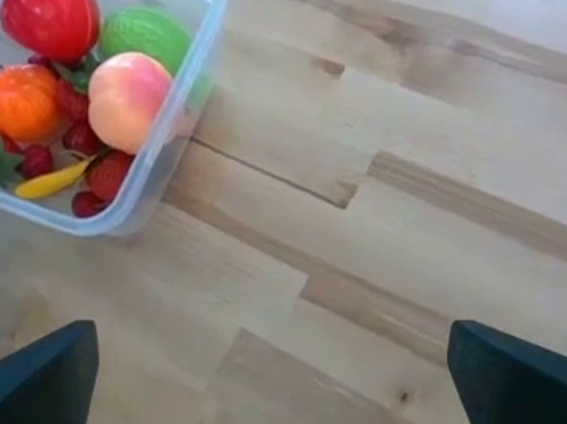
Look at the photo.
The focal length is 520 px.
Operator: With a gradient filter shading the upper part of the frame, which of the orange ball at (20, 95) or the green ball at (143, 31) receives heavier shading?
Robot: the green ball
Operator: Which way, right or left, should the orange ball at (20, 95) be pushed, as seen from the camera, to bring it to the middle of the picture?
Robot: right
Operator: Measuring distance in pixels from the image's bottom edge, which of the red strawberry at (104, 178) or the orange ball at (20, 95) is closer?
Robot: the red strawberry
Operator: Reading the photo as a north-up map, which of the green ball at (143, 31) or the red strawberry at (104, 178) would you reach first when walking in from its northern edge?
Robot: the green ball
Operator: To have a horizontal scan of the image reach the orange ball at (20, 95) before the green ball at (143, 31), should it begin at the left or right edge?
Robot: left
